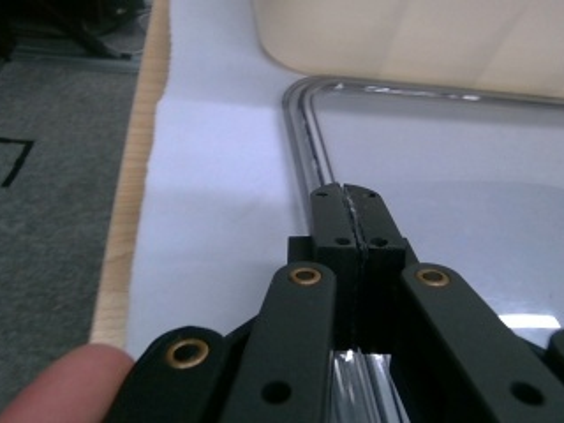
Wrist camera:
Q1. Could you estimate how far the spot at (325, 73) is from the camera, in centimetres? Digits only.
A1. 18.4

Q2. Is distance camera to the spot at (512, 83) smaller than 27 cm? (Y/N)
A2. Y

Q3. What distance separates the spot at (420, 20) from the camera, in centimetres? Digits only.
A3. 16.6

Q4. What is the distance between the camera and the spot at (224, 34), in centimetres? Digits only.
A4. 19.7

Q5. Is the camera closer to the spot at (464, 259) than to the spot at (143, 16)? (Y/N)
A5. Y

